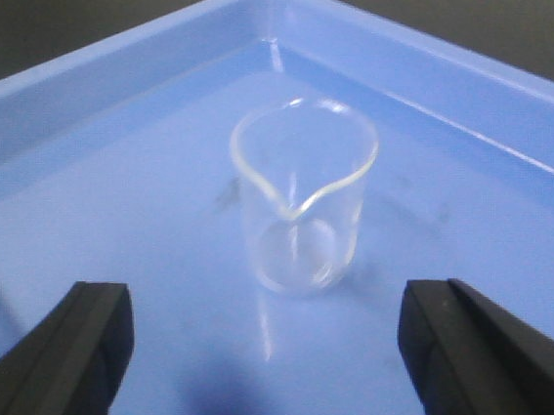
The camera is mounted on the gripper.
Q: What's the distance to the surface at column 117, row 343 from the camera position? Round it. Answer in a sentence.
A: Its depth is about 0.10 m.
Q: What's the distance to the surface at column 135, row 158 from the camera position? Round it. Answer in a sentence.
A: Its depth is about 0.24 m.
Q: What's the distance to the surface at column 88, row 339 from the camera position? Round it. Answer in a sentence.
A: Its depth is about 0.09 m.
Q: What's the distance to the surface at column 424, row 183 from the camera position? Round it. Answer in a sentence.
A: Its depth is about 0.23 m.
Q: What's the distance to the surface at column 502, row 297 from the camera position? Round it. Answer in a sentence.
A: Its depth is about 0.19 m.
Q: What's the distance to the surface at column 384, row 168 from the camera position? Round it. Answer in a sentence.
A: Its depth is about 0.23 m.
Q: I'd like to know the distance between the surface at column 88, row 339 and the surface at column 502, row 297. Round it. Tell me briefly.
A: Approximately 0.15 m.
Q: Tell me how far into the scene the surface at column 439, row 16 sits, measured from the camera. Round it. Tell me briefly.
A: Roughly 0.35 m.
